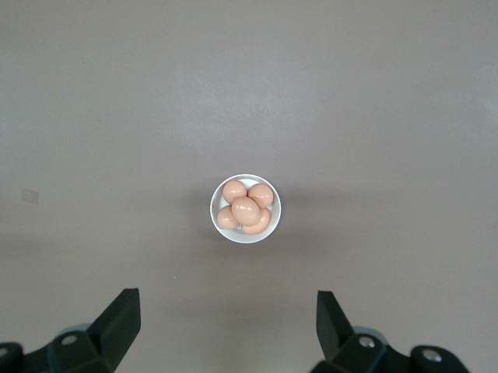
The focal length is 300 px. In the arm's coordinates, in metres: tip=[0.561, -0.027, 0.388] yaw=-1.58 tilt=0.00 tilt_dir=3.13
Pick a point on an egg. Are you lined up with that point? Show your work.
Egg: pixel (246, 211)
Where the gripper would land: (242, 201)
Error right in the picture: about 0.006 m
Error up in the picture: about -0.017 m
Picture right, in the arm's axes = (cos(yaw), sin(yaw)) = (cos(-1.58), sin(-1.58)) = (-0.009, -1.000)
Picture up, in the arm's axes = (-sin(yaw), cos(yaw)) = (1.000, -0.009)
Move = error right * picture right + error up * picture up = 0.006 * (-0.009, -1.000) + (-0.017) * (1.000, -0.009) = (-0.017, -0.006) m
New position = tip + move = (0.561, -0.027) + (-0.017, -0.006) = (0.544, -0.033) m
Length of the move = sqrt((-0.017)^2 + (-0.006)^2) = 0.018 m
Lined up (within 0.02 m)? 0.018 < 0.02, so yes
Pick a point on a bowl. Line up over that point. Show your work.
Bowl: pixel (236, 235)
Where the gripper would land: (242, 201)
Error right in the picture: about -0.012 m
Error up in the picture: about -0.062 m
Picture right, in the arm's axes = (cos(yaw), sin(yaw)) = (cos(-1.58), sin(-1.58)) = (-0.009, -1.000)
Picture up, in the arm's axes = (-sin(yaw), cos(yaw)) = (1.000, -0.009)
Move = error right * picture right + error up * picture up = -0.012 * (-0.009, -1.000) + (-0.062) * (1.000, -0.009) = (-0.062, 0.013) m
New position = tip + move = (0.561, -0.027) + (-0.062, 0.013) = (0.499, -0.014) m
Length of the move = sqrt((-0.062)^2 + 0.013^2) = 0.063 m
Already lined up (within 0.02 m)? 0.063 >= 0.02, so no
